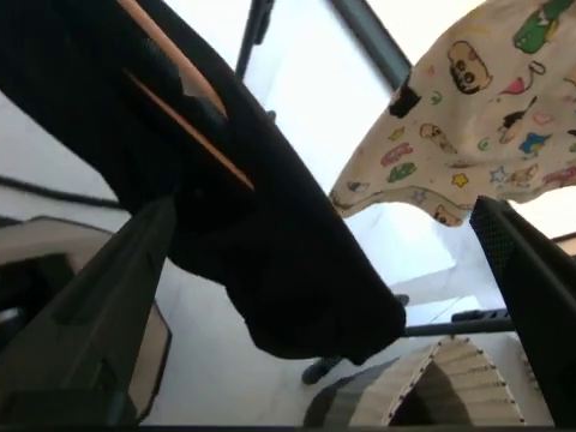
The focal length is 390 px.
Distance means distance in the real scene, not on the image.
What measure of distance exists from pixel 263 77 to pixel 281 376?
0.949 meters

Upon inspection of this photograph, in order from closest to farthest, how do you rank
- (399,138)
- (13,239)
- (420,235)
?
1. (399,138)
2. (13,239)
3. (420,235)

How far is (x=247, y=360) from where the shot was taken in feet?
3.316

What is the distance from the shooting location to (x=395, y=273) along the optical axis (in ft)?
4.159

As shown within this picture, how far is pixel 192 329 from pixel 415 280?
734mm

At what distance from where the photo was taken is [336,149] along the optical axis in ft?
4.365

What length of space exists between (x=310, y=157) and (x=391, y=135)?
0.819m

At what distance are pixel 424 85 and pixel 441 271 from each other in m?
1.045

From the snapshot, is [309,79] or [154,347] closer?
[154,347]

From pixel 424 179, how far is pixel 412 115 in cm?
14.4

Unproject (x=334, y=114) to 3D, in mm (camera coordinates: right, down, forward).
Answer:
(164, -356, 1363)

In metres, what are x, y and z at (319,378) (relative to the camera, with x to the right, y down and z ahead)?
(0.087, 0.438, 1.036)

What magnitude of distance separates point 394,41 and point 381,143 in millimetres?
1160

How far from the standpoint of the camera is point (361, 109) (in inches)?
54.97

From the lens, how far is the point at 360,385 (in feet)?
2.792

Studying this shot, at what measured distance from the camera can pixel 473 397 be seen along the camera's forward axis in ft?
2.823

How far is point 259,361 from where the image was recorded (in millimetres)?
1023

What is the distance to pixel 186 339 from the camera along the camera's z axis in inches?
39.90

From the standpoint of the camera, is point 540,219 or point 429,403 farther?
point 540,219

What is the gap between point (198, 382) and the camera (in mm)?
986

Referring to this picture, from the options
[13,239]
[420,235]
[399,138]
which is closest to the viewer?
[399,138]

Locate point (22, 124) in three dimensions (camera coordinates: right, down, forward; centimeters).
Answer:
(-70.6, -24.4, 102.3)

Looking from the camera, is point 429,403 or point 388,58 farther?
point 388,58
